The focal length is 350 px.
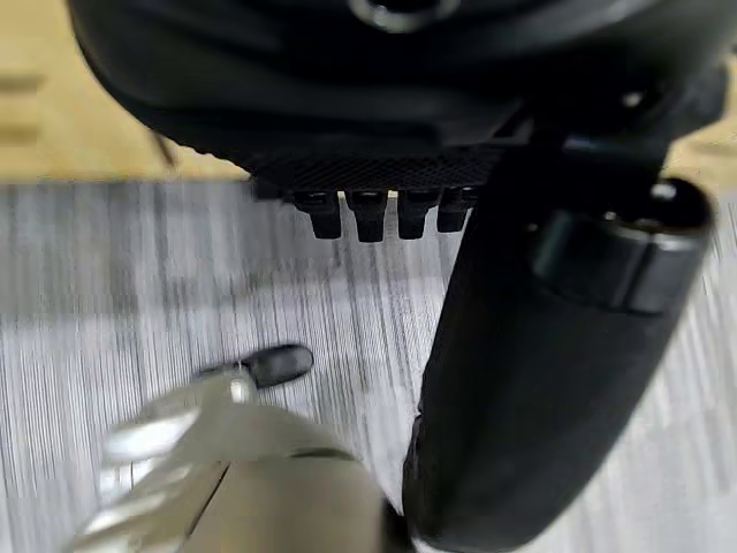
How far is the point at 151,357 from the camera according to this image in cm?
55.3

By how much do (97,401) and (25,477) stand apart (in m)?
0.134

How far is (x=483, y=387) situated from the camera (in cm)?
6.1

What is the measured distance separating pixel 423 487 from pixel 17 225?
0.728m

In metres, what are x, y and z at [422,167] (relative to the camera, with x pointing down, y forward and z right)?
(-0.024, 0.066, 0.006)

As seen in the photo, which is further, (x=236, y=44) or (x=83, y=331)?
(x=83, y=331)

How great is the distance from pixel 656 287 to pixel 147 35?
0.072 meters

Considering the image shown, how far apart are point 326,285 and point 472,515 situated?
58.2 cm

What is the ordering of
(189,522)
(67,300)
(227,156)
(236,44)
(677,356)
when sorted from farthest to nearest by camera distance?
(677,356), (67,300), (189,522), (227,156), (236,44)

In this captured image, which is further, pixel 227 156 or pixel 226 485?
pixel 226 485

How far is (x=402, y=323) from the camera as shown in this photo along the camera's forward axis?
0.675m

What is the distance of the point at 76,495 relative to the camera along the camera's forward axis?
1.660 ft

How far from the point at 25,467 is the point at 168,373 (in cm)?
22.0

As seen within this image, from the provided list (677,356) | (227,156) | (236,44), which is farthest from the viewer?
(677,356)

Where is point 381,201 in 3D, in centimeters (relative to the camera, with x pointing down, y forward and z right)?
(-3.2, 12.2, -0.2)

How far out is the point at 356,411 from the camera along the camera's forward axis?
2.071 ft

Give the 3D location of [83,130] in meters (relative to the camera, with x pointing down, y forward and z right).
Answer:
(-0.184, 0.390, -0.343)

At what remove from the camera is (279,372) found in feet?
1.928

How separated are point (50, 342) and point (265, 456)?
22.43 inches

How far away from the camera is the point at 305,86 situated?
1.77 inches

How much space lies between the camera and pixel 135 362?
546 millimetres

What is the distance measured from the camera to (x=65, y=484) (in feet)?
1.652
